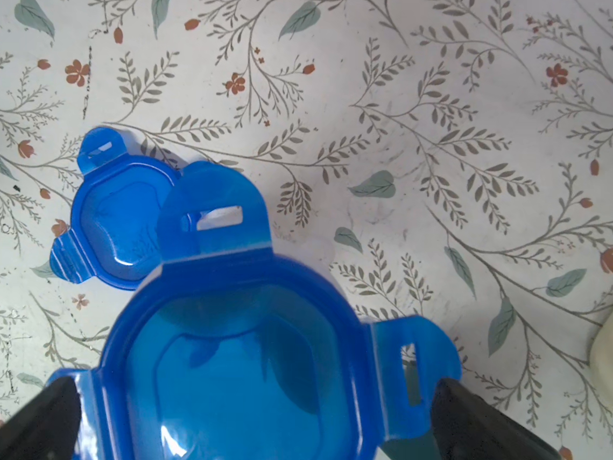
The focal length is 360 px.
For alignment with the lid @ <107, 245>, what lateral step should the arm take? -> left by 10.4 cm
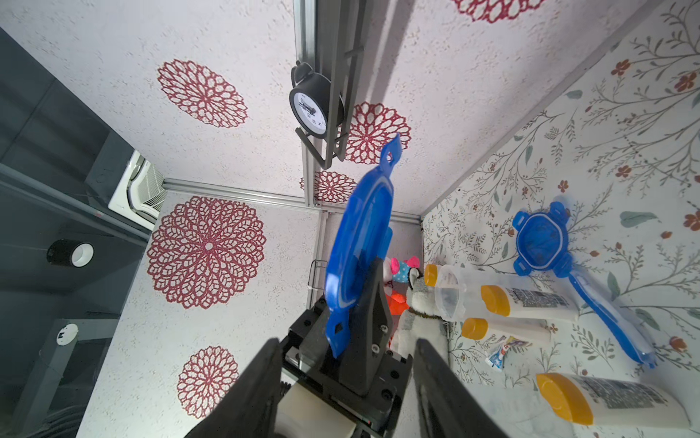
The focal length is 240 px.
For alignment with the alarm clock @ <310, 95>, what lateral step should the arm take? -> left by 5.9 cm
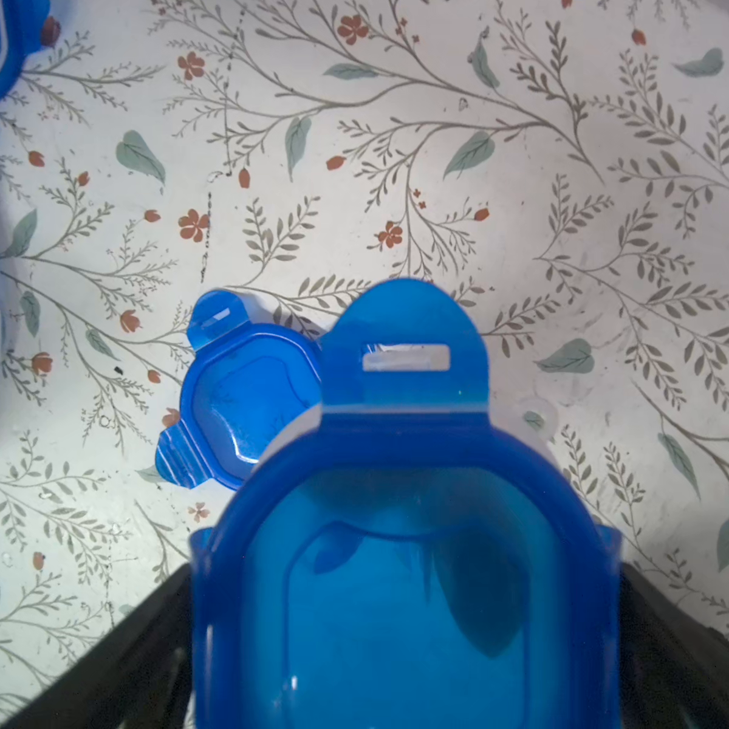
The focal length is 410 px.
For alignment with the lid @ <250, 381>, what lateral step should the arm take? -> left by 8.7 cm
